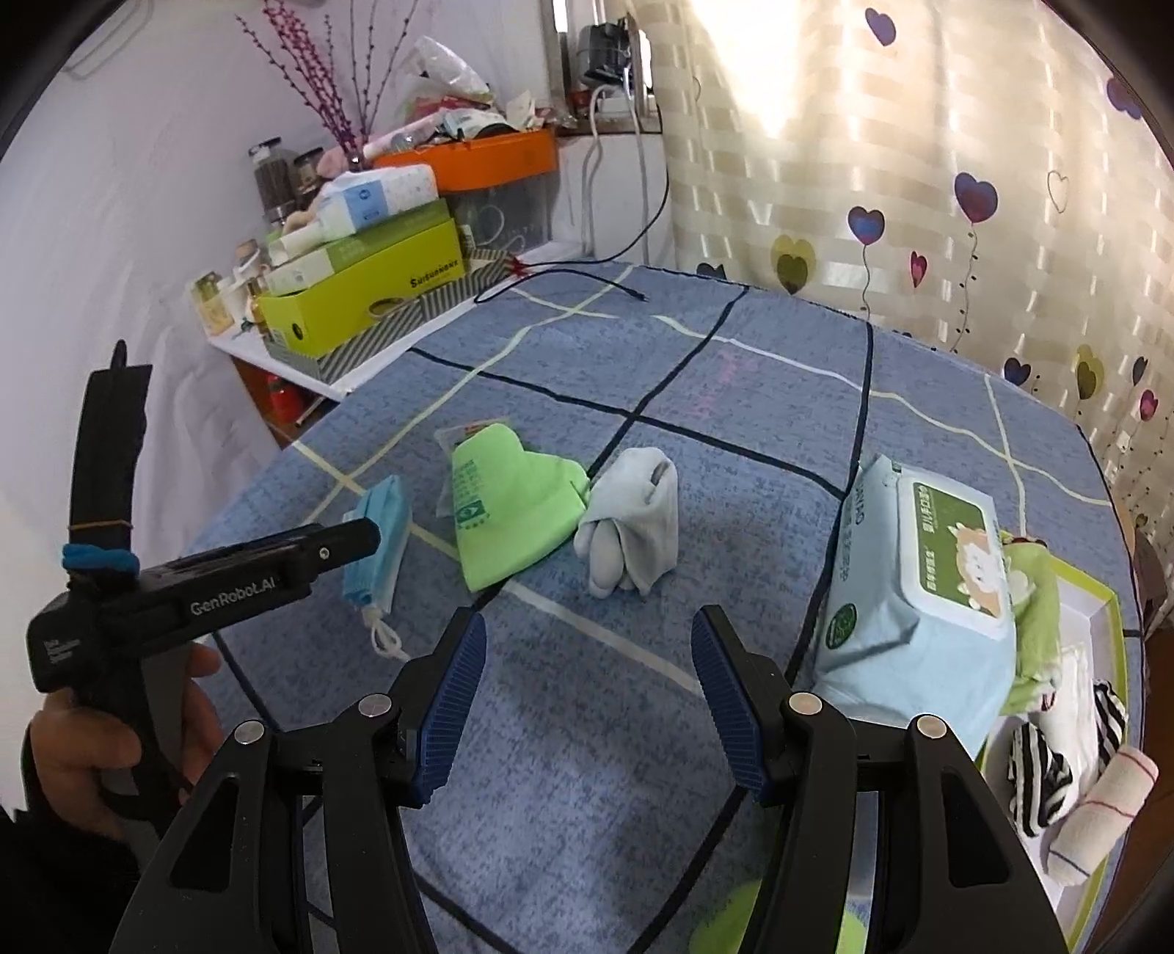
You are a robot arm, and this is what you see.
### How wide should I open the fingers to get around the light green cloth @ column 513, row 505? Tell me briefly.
Maybe 8.6 centimeters.

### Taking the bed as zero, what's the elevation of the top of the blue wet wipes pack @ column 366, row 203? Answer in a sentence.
Its top is 18.0 centimeters up.

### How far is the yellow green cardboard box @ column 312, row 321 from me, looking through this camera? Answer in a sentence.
It's roughly 43.6 centimeters from the lens.

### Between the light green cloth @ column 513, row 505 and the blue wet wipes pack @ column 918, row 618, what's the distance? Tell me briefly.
22.2 centimeters or so.

